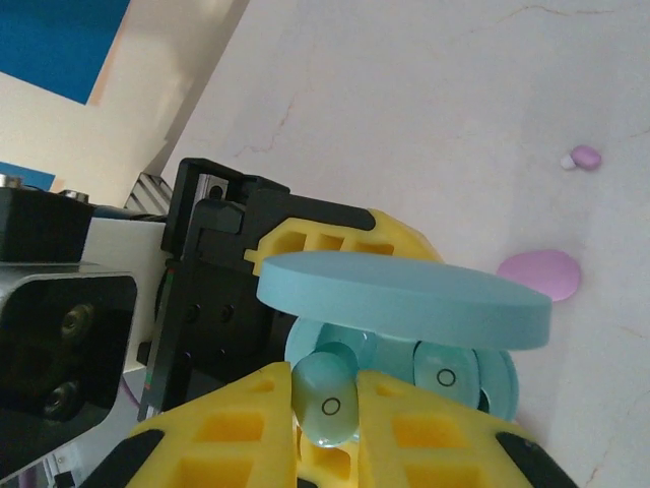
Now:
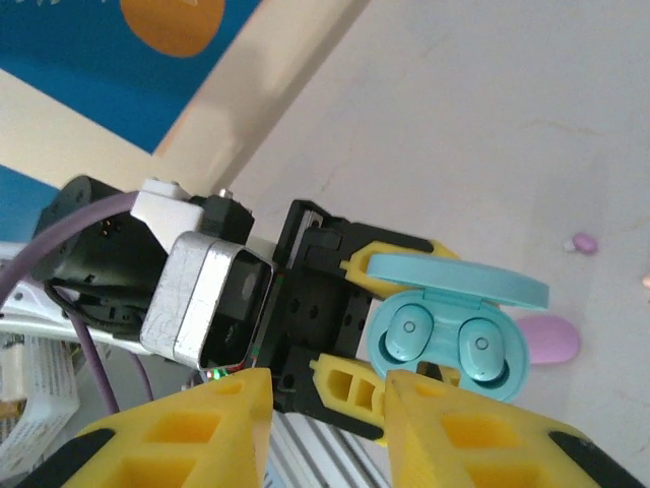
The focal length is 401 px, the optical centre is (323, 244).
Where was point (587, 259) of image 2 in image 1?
[590, 177]
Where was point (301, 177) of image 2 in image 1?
[257, 112]
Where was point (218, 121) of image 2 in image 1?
[157, 56]
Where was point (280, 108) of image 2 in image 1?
[228, 31]
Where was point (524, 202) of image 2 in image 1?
[513, 114]
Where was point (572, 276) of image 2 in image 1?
[571, 198]
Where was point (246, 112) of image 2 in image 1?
[188, 41]
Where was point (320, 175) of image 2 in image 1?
[278, 107]
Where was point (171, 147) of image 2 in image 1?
[107, 94]
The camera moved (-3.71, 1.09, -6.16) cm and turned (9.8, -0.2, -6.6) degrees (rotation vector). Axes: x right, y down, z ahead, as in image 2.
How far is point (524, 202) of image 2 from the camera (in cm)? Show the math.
Same point in image 1: (513, 114)
Lens distortion: small
Without the rotation = (513, 114) rotated by (-9.8, 0.2, 6.6) degrees = (517, 208)
Shift in x = 517 − 524 = -7 px, too small to triangulate
Estimated depth ≈ 43.1 cm
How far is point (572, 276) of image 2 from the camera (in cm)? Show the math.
Same point in image 1: (571, 198)
Lens distortion: small
Without the rotation = (571, 198) rotated by (-9.8, 0.2, 6.6) degrees = (573, 296)
Shift in y = 296 − 276 = 20 px
Pixels from centre = 296 − 244 = 52 px
Depth = (focal length × move down − pixels from centre × move ahead) ÷ shift = (401 × 1.09 − 52 × (-6.16)) ÷ 20 = (437.09 − (-320.32)) ÷ 20 = 757.41 ÷ 20 = 37.9 cm
